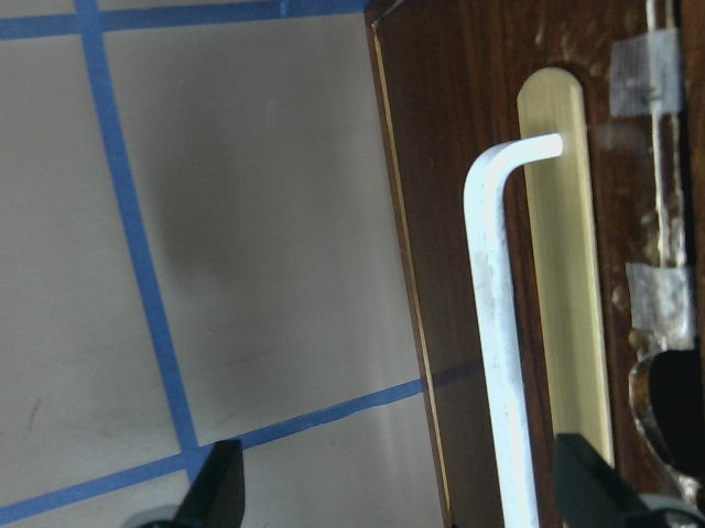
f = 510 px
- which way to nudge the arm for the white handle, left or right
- right
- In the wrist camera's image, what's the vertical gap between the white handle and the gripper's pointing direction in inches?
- up 3 inches
